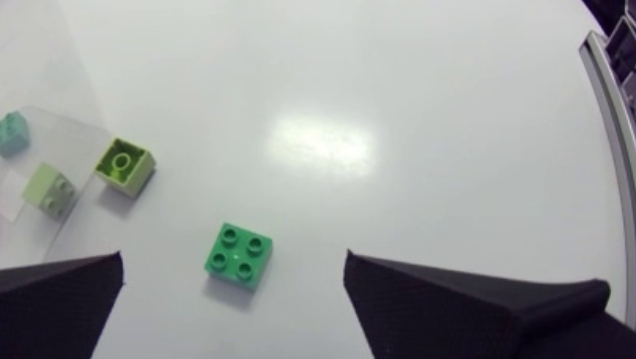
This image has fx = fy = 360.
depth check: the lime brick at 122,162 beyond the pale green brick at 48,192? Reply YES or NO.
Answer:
YES
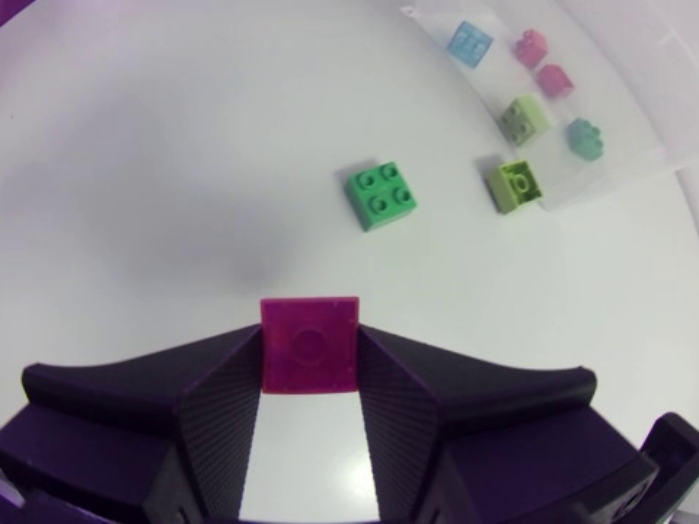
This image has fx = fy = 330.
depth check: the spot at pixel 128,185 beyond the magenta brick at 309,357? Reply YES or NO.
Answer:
YES
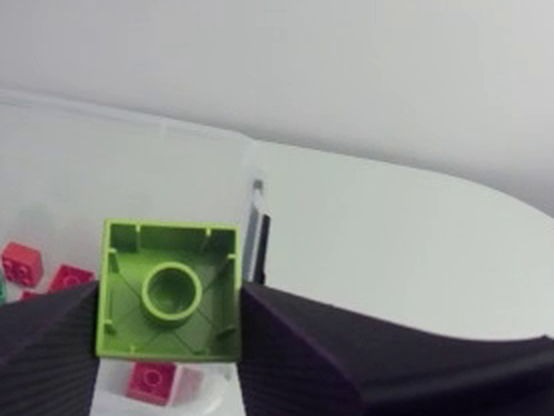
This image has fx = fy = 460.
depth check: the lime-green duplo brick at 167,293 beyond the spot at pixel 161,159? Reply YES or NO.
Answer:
NO
